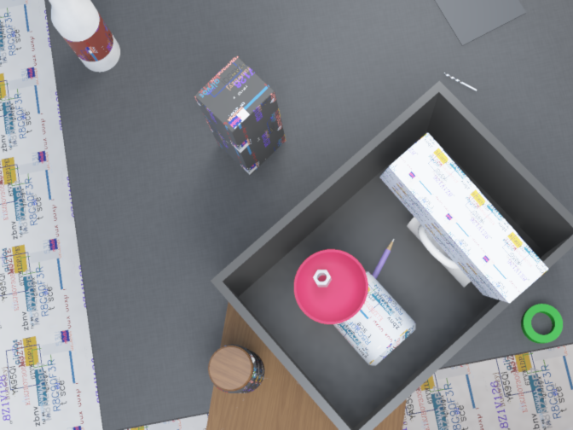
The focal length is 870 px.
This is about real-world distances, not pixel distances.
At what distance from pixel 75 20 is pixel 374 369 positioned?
0.62 meters

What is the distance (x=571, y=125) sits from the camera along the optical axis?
4.089ft

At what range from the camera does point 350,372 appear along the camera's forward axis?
1.19m

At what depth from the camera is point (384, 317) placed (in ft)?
3.67

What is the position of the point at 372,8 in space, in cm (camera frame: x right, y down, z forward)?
(12.8, -30.8, 130.3)

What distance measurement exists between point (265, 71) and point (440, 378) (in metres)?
0.91

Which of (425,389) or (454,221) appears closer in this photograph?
(454,221)

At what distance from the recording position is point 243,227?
1.25m

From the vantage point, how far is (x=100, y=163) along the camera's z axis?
4.203 feet

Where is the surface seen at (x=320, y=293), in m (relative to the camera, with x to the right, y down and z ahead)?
(0.043, 0.099, 1.103)

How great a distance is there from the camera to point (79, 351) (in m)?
1.97

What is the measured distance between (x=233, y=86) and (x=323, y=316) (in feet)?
1.00

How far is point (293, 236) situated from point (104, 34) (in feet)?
1.30

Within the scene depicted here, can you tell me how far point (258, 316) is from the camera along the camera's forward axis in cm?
121.6

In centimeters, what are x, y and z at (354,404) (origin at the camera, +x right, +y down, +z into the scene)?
(9.2, 25.8, 118.3)

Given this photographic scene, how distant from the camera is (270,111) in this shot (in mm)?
1111

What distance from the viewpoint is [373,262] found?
122.1 cm

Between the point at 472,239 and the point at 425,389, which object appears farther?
the point at 425,389

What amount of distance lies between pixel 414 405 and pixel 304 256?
79.6cm

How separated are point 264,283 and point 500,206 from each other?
349 millimetres
